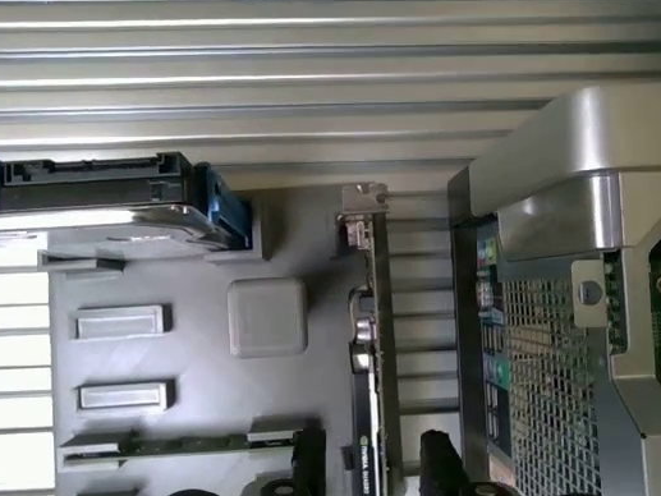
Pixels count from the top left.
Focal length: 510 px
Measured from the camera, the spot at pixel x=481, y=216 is 282 mm away.
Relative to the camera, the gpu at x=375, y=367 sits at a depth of 247 mm.
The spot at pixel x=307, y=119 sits 341 mm from the camera.
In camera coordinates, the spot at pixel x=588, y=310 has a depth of 177 mm.
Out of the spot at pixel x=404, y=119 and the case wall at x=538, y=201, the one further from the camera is the spot at pixel x=404, y=119.
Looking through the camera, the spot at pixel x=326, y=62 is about 345 mm away.
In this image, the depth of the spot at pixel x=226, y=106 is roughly 341 mm.
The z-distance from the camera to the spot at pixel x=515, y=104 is 344 mm.
